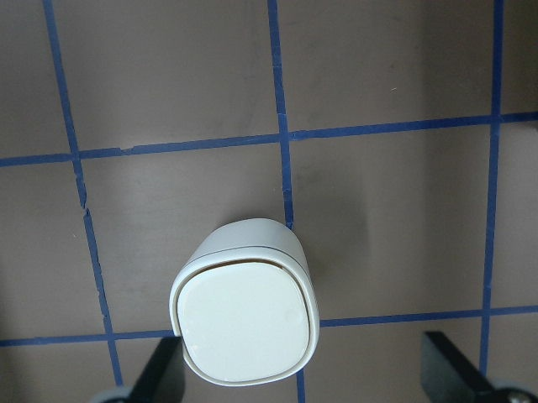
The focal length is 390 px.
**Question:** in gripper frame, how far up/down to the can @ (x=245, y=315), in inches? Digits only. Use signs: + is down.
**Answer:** 2.3

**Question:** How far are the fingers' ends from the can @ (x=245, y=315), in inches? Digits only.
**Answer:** 7.5

